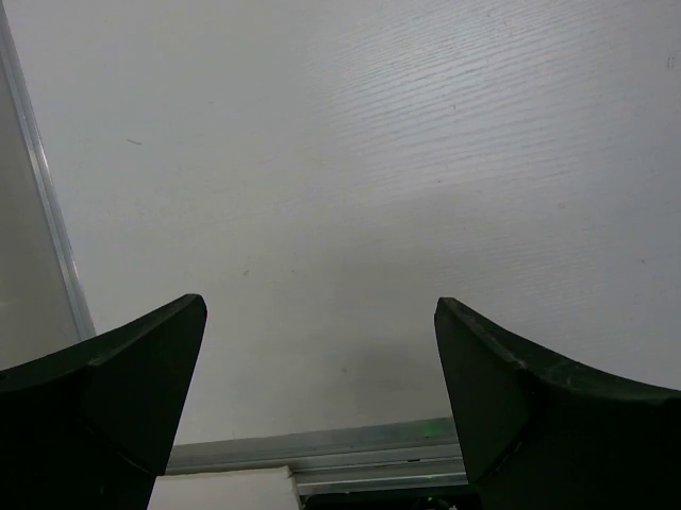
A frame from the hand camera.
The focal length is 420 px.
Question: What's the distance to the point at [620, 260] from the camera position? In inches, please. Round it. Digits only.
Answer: 10

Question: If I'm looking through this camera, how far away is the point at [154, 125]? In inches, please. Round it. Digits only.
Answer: 13

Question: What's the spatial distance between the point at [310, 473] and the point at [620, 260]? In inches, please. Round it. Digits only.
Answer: 11

